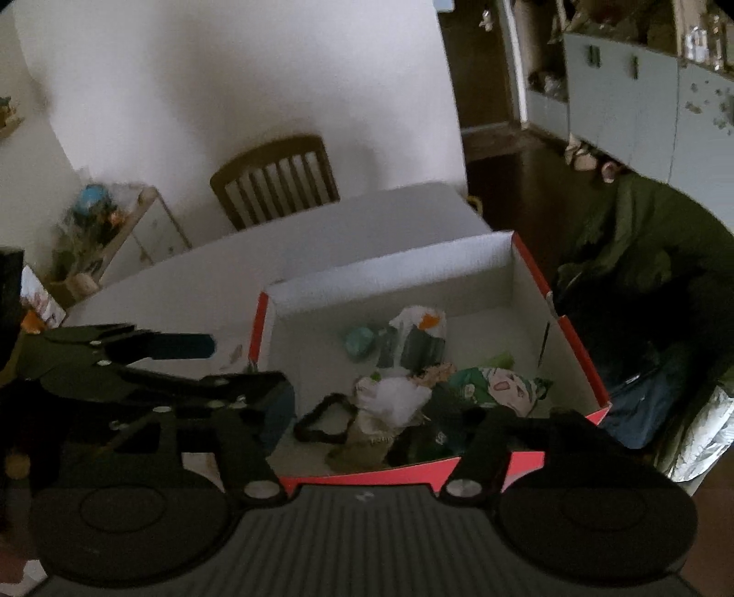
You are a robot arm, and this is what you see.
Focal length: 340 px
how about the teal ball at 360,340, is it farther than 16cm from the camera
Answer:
Yes
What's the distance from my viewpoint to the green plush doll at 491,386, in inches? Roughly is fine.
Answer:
10in
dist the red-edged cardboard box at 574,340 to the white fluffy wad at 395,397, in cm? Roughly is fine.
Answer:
15cm
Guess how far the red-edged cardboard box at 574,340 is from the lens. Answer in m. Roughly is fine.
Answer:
0.24m
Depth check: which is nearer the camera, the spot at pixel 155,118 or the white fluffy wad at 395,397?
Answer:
The white fluffy wad at 395,397
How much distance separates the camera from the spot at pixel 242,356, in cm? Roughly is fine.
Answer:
44cm
